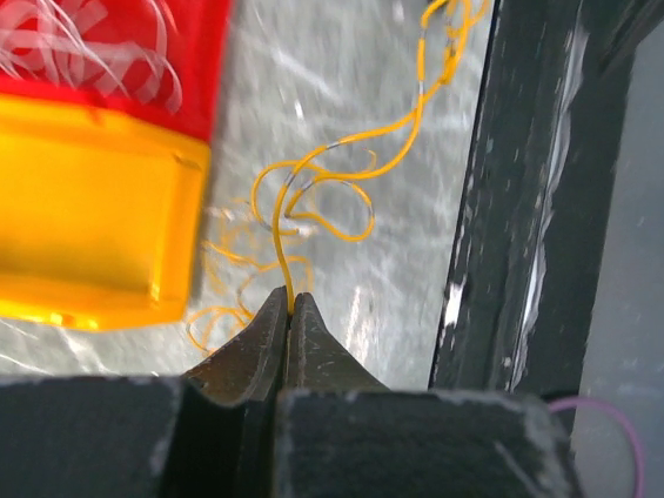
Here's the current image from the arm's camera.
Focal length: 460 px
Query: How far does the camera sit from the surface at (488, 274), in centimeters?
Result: 36.0 cm.
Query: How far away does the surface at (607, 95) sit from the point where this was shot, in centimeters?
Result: 36.5 cm.
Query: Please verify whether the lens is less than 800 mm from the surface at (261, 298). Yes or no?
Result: Yes.
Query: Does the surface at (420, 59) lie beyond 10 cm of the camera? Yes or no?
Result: Yes.
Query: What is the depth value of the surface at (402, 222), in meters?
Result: 0.351 m.
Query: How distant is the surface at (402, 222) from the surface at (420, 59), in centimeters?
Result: 12.4 cm.
